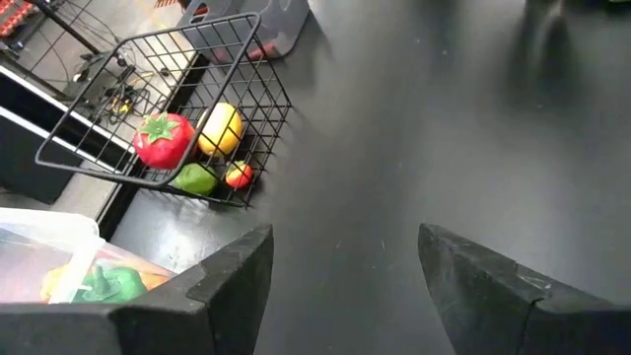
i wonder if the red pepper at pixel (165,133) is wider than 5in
no
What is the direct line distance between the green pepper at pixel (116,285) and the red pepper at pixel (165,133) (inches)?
~6.8in
